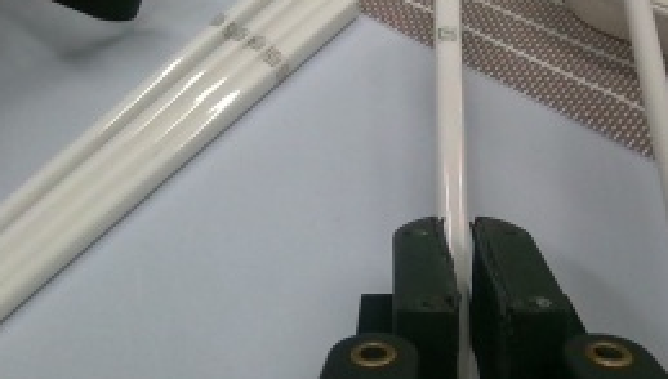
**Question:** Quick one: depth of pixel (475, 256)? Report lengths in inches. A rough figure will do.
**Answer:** Around 4 in.

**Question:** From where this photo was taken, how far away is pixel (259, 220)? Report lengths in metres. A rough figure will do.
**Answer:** 0.14 m, roughly.

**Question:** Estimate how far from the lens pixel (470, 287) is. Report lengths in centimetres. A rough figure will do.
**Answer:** Maybe 9 cm.

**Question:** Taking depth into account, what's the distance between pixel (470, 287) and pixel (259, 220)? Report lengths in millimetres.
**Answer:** About 65 mm, straight-line.

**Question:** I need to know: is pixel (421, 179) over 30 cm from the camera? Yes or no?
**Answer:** no

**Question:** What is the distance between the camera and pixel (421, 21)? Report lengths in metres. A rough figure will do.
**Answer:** About 0.17 m from the camera.

